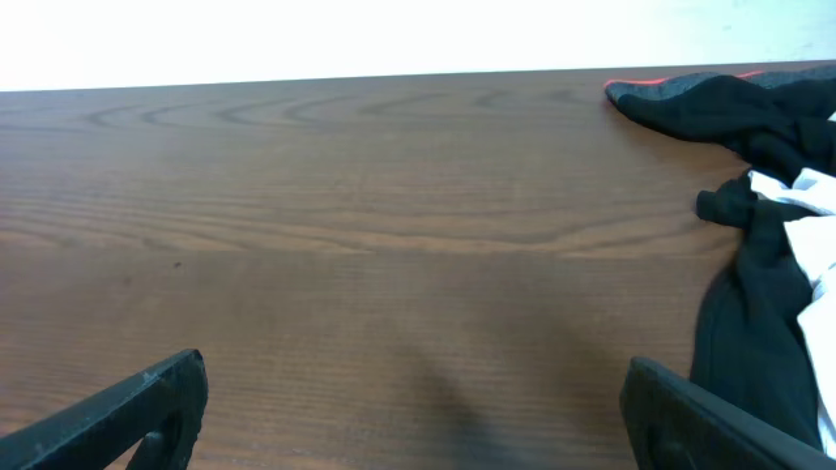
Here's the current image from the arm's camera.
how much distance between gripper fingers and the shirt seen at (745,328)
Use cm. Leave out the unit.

23.6

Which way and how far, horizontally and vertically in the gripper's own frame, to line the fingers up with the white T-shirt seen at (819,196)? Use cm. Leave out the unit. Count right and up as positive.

27.3, -2.4

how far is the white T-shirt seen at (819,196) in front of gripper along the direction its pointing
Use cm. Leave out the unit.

19.9

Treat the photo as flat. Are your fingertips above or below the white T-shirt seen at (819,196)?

below

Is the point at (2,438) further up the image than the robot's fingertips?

no

